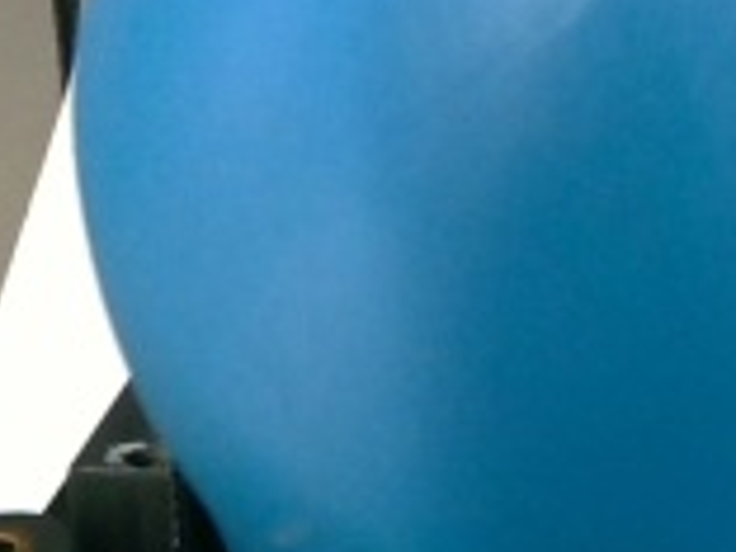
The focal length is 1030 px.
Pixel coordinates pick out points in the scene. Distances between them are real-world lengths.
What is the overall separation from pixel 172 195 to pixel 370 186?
13 millimetres

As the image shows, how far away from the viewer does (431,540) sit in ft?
0.169

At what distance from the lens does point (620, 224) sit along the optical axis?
0.046 m

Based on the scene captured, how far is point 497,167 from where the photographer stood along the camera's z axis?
0.047 metres

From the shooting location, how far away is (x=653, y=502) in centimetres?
4.8

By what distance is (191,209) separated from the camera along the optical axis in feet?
0.183

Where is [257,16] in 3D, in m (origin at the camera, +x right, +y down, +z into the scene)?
(-0.005, -0.013, 0.052)

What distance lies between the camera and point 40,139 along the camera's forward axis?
4.794 ft

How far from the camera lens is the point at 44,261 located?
1.077 ft

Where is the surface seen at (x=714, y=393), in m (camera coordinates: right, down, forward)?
(0.016, 0.005, 0.046)

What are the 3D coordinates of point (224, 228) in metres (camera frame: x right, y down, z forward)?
(-0.007, -0.002, 0.054)

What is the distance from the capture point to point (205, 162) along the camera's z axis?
2.15 inches

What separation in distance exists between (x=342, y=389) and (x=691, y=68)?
23mm

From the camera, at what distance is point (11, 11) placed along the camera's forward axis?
1.692m

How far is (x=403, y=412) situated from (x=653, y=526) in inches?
0.52
